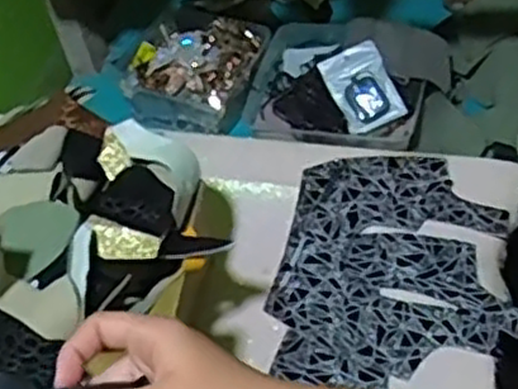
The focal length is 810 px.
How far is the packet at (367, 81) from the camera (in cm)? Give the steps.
Opposite edges: (344, 49), (382, 127)
Real size: about 9.9 cm
Apparent size = sqrt((382 - 344)^2 + (127 - 49)^2) = 87 px
Distance from the camera = focal length * real size / apparent size = 810 * 9.9 / 87 = 92.2 cm
